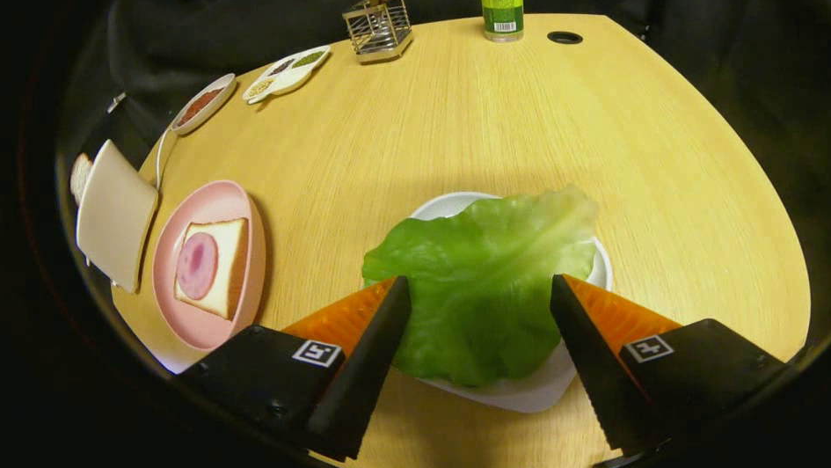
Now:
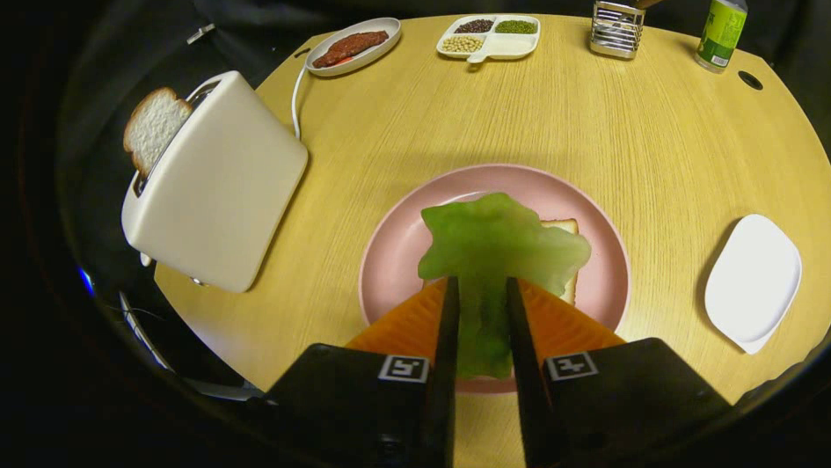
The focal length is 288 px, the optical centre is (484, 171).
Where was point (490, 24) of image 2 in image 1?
[292, 62]
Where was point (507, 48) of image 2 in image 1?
[287, 82]
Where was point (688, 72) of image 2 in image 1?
[463, 51]
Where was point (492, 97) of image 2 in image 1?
[260, 128]
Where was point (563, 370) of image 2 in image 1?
on the gripper
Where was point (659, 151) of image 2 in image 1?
[366, 143]
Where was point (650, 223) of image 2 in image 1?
[328, 219]
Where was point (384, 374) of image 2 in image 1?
on the gripper
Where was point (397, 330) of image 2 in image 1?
on the gripper
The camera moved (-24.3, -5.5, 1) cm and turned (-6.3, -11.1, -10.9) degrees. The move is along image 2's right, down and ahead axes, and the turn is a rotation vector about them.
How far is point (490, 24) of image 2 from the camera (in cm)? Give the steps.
In image 1: (292, 62)
Lens distortion: too large to triangulate
Depth ≈ 44.6 cm
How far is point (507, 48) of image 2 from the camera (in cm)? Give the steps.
In image 1: (287, 82)
Lens distortion: too large to triangulate
Depth ≈ 38.6 cm
